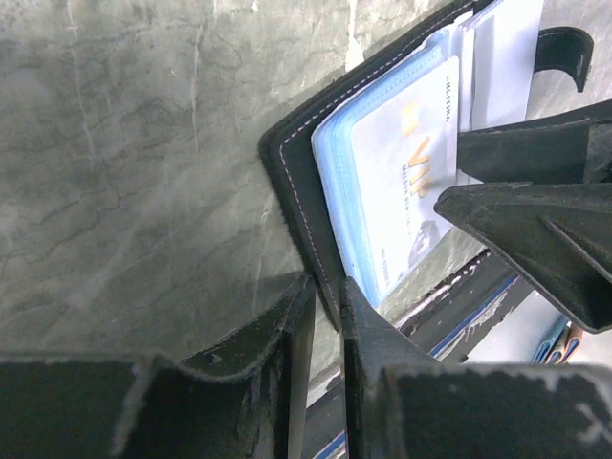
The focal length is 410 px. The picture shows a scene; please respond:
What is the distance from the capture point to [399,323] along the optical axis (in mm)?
232

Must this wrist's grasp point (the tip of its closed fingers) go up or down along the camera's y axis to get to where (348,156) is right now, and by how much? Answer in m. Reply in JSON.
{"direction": "up", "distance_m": 0.041}

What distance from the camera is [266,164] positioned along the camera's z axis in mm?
120

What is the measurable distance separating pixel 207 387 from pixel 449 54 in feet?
0.463

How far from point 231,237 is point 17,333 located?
0.054 meters

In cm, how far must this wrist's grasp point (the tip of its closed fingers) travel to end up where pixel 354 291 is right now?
2.9

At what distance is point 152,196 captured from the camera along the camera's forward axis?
101 millimetres

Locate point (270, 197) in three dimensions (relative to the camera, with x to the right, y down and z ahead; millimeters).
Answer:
(-10, -10, 126)

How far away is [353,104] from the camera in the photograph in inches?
4.81

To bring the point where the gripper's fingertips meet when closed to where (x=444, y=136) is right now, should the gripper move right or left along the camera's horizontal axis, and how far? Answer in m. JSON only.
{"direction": "right", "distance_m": 0.047}

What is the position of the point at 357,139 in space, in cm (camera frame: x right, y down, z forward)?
(1.6, -2.8, 12.5)

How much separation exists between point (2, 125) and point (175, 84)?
3.3 centimetres

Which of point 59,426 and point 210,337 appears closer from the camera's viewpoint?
point 59,426

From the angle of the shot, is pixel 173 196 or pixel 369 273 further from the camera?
pixel 369 273

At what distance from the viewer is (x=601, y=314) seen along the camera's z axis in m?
0.148

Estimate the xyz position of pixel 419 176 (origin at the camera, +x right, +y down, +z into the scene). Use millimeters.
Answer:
(44, -21, 158)

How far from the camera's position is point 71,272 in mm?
96

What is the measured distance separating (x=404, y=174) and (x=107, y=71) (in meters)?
0.101

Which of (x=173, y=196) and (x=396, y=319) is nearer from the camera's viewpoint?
(x=173, y=196)

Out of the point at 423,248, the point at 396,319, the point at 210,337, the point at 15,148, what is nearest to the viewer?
the point at 15,148

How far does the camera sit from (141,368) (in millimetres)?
35

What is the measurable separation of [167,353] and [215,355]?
0.054 meters

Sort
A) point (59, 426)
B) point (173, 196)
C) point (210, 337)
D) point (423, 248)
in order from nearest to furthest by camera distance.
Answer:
1. point (59, 426)
2. point (173, 196)
3. point (210, 337)
4. point (423, 248)

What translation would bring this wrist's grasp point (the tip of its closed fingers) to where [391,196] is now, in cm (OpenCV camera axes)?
(2.4, -3.1, 0.1)

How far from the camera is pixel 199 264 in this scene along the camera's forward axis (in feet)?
0.391

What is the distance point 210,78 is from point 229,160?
0.021 metres

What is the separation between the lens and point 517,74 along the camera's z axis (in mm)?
180
